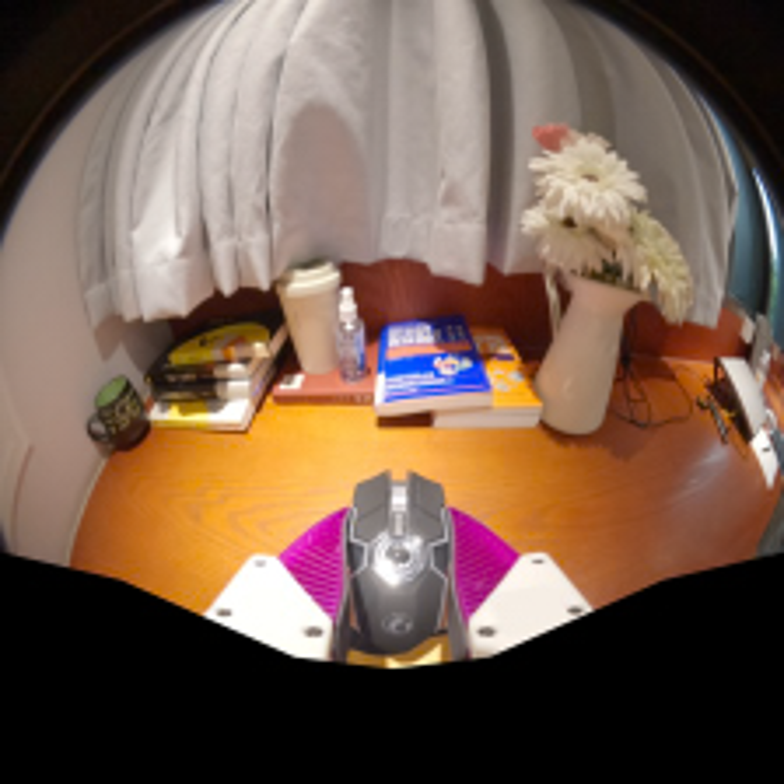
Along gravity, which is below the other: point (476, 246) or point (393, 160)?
Point (476, 246).
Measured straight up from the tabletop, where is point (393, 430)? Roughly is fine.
About 0 millimeters.
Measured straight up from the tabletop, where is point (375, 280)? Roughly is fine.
About 131 millimeters.
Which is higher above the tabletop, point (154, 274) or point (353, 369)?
Point (154, 274).
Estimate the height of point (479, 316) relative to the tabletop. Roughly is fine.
About 60 millimeters.
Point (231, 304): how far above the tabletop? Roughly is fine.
About 110 millimeters.
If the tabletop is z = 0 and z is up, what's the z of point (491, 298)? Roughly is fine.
About 97 millimeters.
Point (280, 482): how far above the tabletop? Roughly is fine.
About 0 millimeters.
